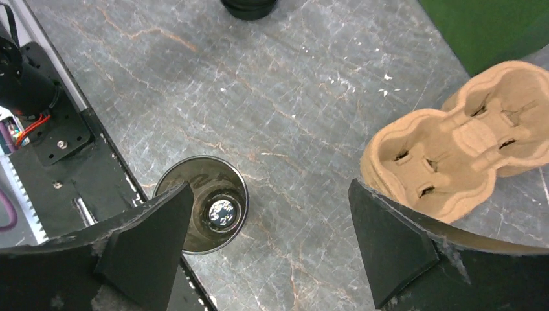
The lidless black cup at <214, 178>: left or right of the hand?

Looks like left.

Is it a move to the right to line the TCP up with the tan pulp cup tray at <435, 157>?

yes

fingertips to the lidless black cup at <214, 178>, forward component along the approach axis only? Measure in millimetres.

Looks like 94 mm.

